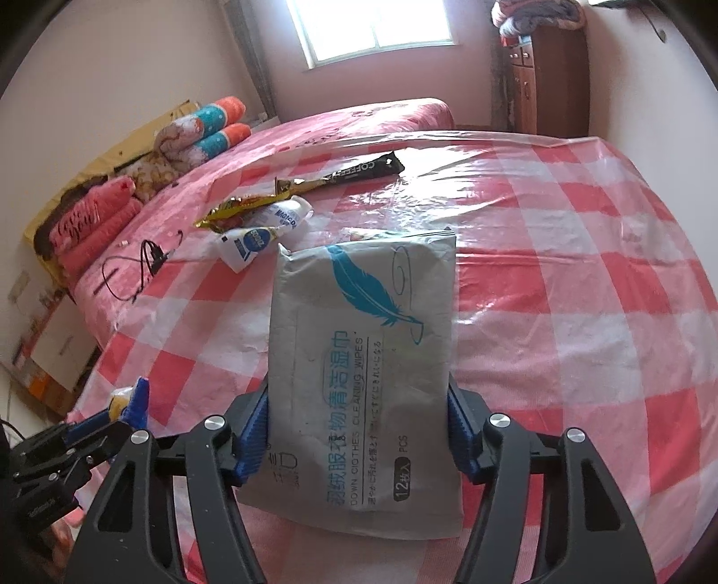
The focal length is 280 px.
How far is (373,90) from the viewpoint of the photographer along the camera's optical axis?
2.028 meters

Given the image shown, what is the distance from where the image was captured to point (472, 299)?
0.497 ft

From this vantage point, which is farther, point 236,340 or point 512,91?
point 512,91

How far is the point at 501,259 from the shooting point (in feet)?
0.544

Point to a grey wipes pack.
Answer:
[364, 315]

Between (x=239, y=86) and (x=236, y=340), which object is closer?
(x=236, y=340)

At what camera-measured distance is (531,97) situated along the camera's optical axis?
3.161 ft

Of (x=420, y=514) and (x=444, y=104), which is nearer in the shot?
(x=420, y=514)

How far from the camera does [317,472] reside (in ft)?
0.285

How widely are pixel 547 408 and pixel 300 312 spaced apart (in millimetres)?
120

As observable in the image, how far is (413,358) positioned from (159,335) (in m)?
0.230

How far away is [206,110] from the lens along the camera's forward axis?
1.397 metres

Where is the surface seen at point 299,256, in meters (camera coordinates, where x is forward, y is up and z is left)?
(0.119, 0.018, 0.027)

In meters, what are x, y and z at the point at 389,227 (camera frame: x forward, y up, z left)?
(0.216, 0.056, -0.022)

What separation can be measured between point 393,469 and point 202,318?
0.621ft

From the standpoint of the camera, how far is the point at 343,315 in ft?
0.349

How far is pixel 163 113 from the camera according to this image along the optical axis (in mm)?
1526

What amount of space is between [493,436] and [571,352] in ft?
0.272
